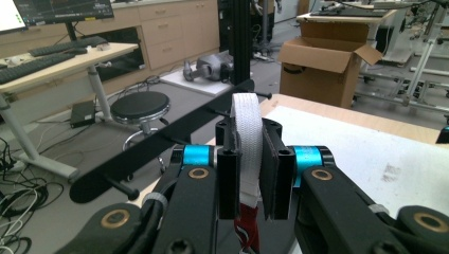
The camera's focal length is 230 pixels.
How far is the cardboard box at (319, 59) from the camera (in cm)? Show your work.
True size ≈ 59.0 cm
Endpoints: (279, 51), (359, 67)
Size in the image = √((359 − 279)² + (67 − 51)²) = 82 px
Depth = focal length × true size ÷ size in the image = 230 × 59.0 ÷ 82 = 165.5 cm
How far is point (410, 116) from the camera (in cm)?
183.2
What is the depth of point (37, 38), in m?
1.84
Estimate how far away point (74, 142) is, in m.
1.74
